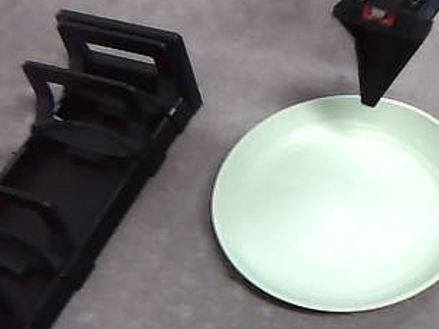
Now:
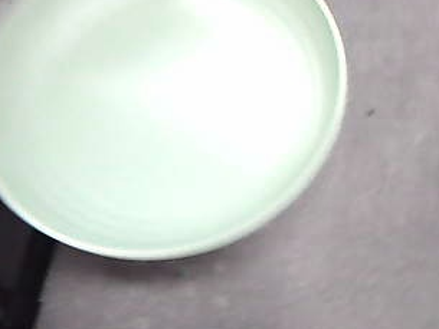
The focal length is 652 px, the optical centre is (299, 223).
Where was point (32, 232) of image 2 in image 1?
[106, 199]
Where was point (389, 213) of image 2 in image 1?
out of view
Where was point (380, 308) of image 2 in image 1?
out of view
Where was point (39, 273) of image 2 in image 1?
[101, 238]
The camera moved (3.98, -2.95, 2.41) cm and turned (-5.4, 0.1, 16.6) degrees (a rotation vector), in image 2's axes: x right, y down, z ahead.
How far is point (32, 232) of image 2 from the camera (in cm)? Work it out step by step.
In image 1: (106, 199)
Lens distortion: small
Without the rotation = (106, 199) rotated by (5.4, -0.1, -16.6) degrees = (96, 195)
Shift in x = 96 - 32 = 64 px
Pixels from centre = 96 - 299 = -203 px
Depth = (focal length * move right - pixels from centre * move ahead) / shift = (652 * 3.98 - (-203) * 2.41) / 64 = (2594.96 - (-489.23)) / 64 = 3084.19 / 64 = 48.2 cm
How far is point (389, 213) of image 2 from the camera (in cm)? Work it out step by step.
In image 1: out of view, so can't triangulate
Depth ≈ 43.7 cm
